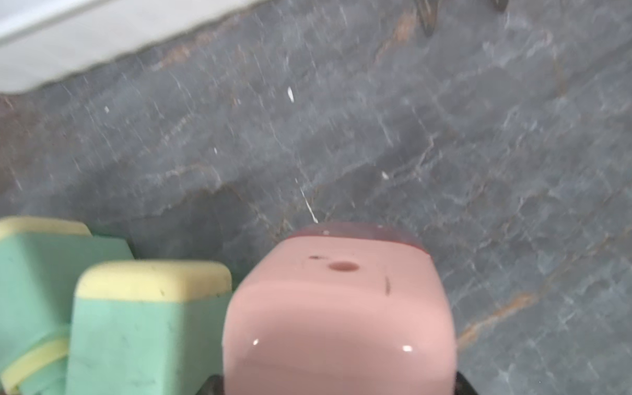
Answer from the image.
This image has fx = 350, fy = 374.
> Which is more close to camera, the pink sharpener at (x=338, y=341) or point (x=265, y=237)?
pink sharpener at (x=338, y=341)
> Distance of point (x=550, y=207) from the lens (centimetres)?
19
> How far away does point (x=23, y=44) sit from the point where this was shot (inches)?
9
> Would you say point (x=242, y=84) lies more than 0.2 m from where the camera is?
yep
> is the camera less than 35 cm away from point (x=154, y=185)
yep
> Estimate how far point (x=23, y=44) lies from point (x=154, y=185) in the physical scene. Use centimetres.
11
